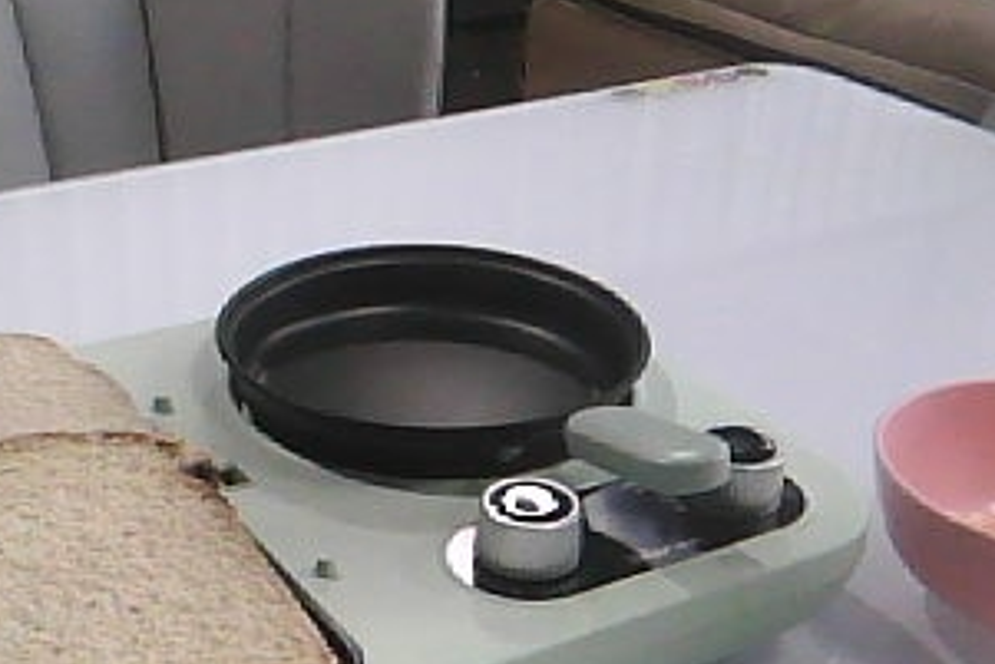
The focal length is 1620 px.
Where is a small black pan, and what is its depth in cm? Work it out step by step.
Pixel: (385, 358)
Edge pixels: (226, 361), (646, 361)
Apparent size = 646 - 226 = 420 px
True size ≈ 15.7 cm
Distance from the camera = focal length * true size / apparent size = 1620 * 15.7 / 420 = 60.6 cm
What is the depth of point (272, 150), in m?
1.011
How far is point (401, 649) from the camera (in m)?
0.475
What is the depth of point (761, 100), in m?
1.120
